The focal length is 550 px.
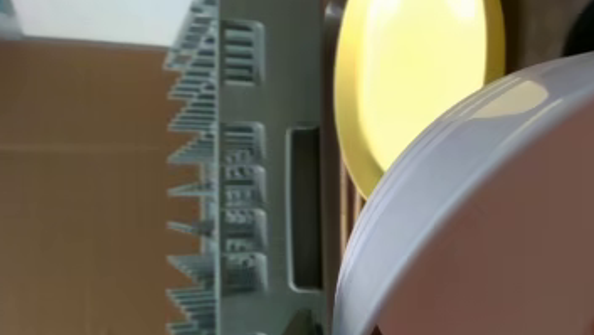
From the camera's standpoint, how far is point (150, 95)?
1.10 m

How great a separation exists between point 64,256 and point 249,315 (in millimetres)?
669

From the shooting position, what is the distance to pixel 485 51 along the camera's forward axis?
0.866 ft

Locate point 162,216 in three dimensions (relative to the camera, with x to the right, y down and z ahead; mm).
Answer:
(-262, 95, 1087)

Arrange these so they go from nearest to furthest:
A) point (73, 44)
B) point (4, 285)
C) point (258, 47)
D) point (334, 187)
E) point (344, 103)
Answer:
1. point (344, 103)
2. point (334, 187)
3. point (258, 47)
4. point (4, 285)
5. point (73, 44)

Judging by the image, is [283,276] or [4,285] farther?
[4,285]

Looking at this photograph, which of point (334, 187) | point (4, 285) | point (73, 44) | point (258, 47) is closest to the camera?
point (334, 187)

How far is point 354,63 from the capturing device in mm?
420

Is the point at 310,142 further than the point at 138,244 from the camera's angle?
No

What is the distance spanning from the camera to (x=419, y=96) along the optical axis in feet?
1.12

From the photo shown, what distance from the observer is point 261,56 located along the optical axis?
510 millimetres

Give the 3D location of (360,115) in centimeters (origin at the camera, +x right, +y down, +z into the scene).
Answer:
(5.0, -4.0, 41.8)

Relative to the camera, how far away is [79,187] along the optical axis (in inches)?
41.27

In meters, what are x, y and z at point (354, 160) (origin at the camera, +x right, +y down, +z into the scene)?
(0.043, -0.005, 0.408)

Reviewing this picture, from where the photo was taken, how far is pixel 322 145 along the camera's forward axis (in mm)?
508

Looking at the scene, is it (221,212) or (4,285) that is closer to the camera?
(221,212)

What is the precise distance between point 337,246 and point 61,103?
778 millimetres

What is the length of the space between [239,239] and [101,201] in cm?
64.6

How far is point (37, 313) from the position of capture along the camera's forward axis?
3.328 feet

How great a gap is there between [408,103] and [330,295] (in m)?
0.21

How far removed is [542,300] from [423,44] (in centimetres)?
23.3

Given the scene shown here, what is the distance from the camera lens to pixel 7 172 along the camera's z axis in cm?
101.6

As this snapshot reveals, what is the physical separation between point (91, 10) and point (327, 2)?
614mm
